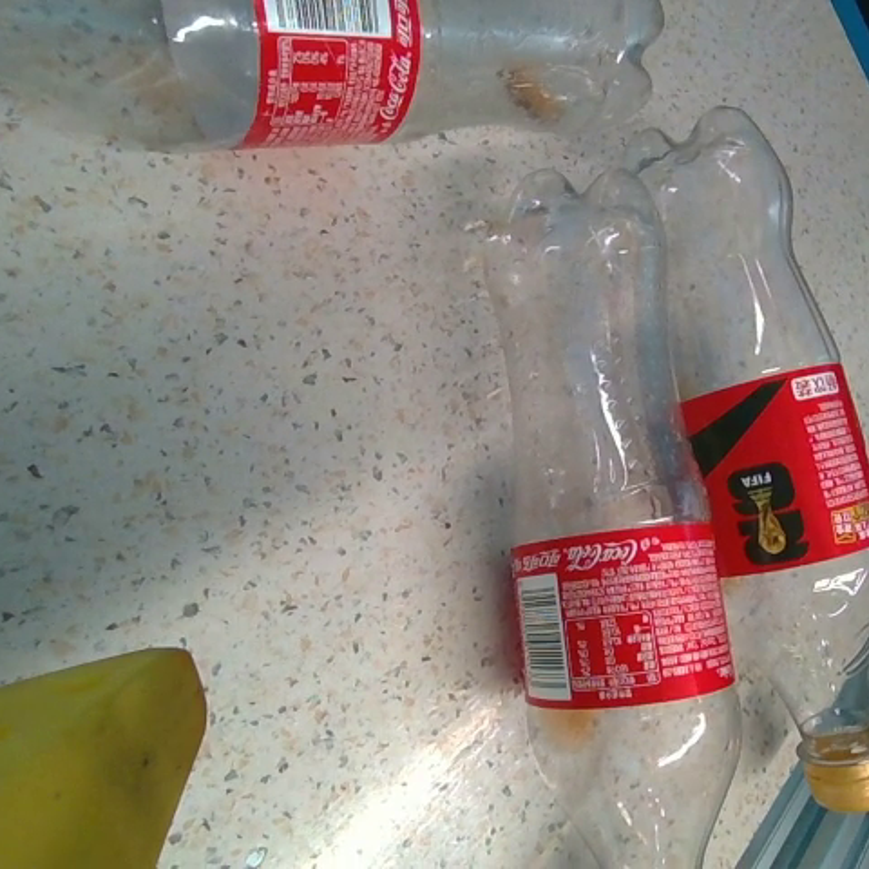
Scanning the image right to left, which of the yellow cap at (862, 786) or the bottle at (634, 710) would the arm reach last?
The bottle.
Trimming the picture from its left side, which would disappear sooner: the yellow cap at (862, 786) or the bottle at (634, 710)?
The bottle.
